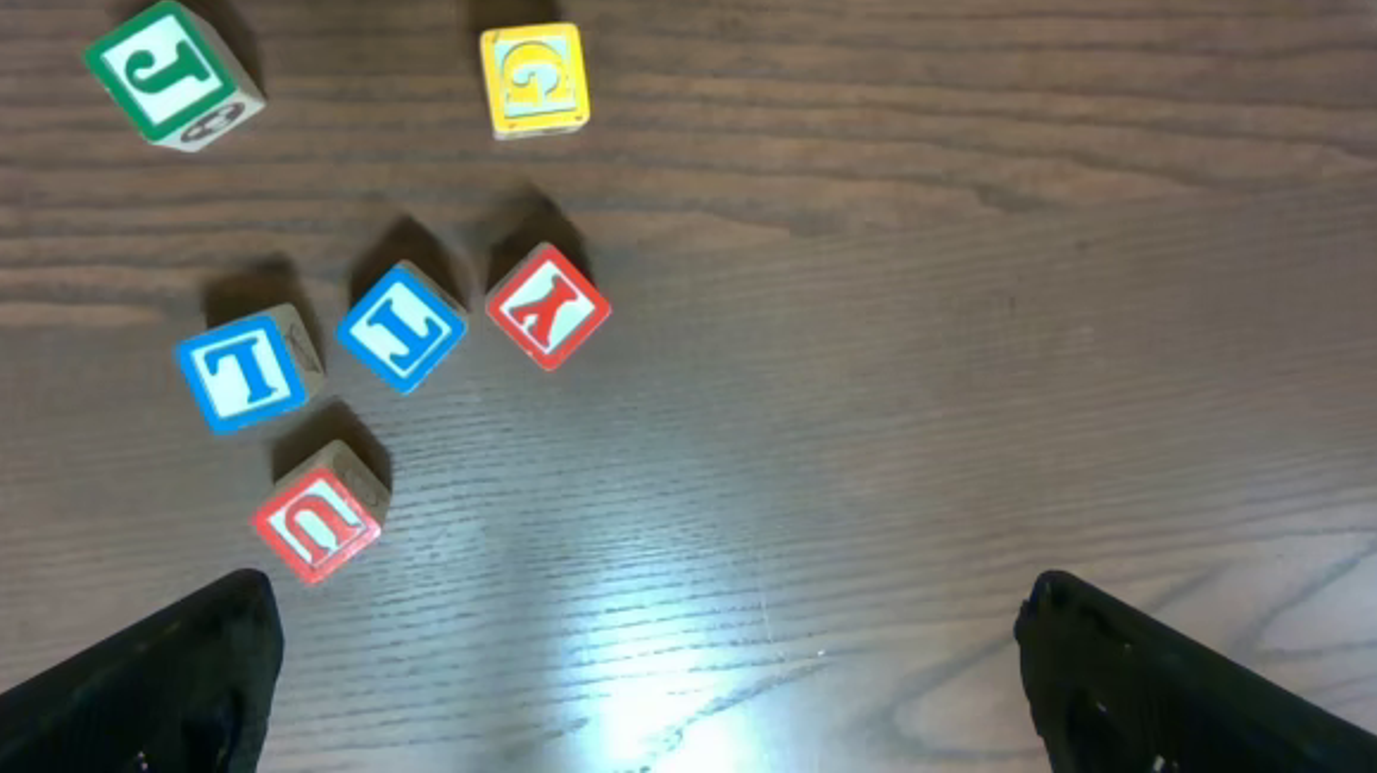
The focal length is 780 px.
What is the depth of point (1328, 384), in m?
0.36
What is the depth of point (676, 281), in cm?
28.7
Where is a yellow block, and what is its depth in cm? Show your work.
Position in the image: (533, 58)
Edge pixels: (529, 28), (541, 134)
Apparent span = sqrt((541 - 529)^2 + (134 - 28)^2) = 107 px
Actual span ≈ 3.1 cm
Depth = focal length * actual span / apparent span = 780 * 3.1 / 107 = 22.6 cm
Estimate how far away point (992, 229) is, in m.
0.31
